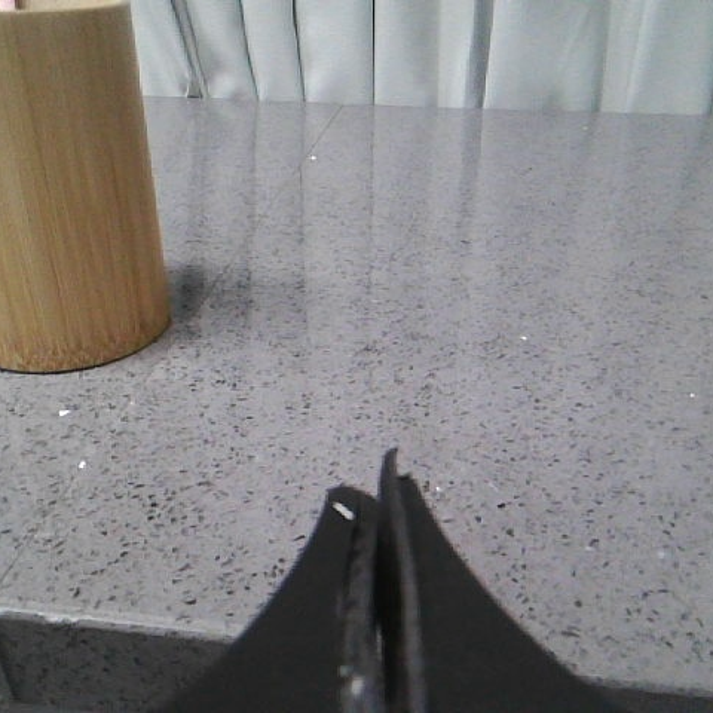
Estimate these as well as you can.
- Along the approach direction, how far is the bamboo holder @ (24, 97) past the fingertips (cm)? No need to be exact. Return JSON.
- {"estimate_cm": 15}
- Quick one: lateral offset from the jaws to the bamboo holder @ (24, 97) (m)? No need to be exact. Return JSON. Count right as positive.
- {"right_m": -0.11}
